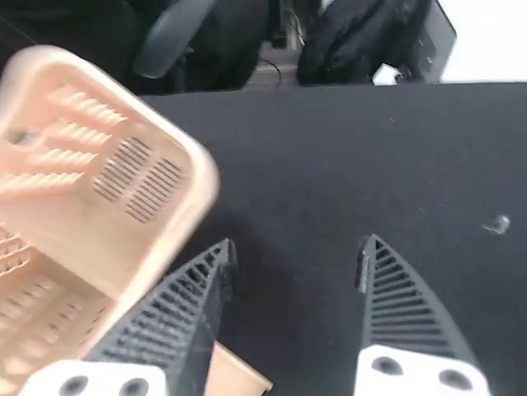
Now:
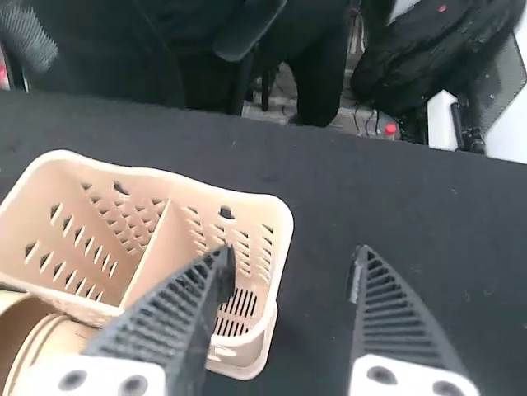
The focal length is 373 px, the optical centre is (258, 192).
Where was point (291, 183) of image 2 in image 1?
[235, 147]
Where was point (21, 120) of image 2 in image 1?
out of view
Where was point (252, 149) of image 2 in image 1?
[192, 122]
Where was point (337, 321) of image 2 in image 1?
[295, 271]
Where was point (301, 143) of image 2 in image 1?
[241, 110]
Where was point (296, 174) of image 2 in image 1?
[238, 138]
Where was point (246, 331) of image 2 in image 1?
hidden
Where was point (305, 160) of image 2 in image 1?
[247, 124]
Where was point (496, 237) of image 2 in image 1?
[446, 165]
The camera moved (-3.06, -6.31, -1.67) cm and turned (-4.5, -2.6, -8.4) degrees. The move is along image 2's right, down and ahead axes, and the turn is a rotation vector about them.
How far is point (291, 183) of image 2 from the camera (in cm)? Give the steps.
In image 1: (235, 147)
Lens distortion: small
Without the rotation = (235, 147) rotated by (4.5, 2.6, 8.4) degrees = (261, 115)
Parallax in y = 115 - 183 = -68 px
Pixels from centre = 115 - 192 = -77 px
Depth = (focal length * move down - pixels from centre * move ahead) / parallax = (373 * (-6.31) - (-77) * (-1.67)) / (-68) = (-2353.63 - 128.59) / (-68) = -2482.22 / (-68) = 36.5 cm
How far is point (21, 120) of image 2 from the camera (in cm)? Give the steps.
In image 1: out of view, so can't triangulate
Depth by eye ~ 41.6 cm
